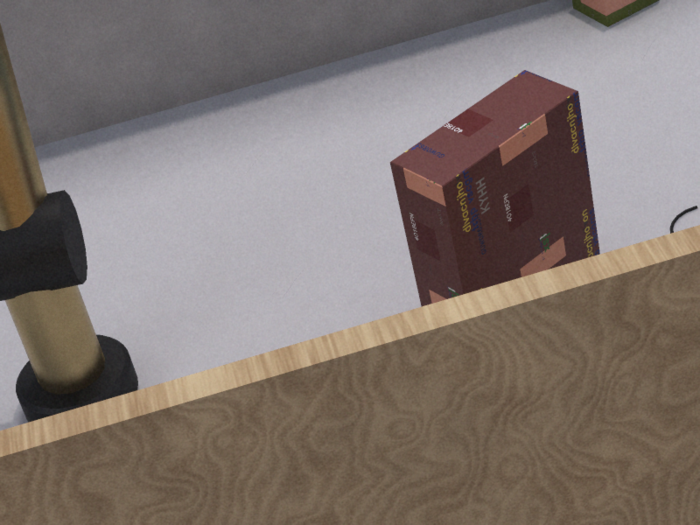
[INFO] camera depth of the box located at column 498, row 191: 1.43 m
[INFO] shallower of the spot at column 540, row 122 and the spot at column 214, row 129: the spot at column 540, row 122
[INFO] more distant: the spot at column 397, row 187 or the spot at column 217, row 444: the spot at column 397, row 187
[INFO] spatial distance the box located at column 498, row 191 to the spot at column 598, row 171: 0.32 m
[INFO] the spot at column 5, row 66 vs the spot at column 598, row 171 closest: the spot at column 5, row 66
